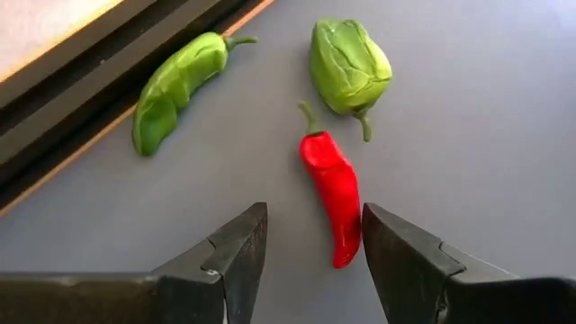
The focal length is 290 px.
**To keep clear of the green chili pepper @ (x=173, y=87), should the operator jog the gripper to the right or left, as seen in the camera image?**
right

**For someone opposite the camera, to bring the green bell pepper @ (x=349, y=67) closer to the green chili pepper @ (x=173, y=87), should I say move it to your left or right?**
right

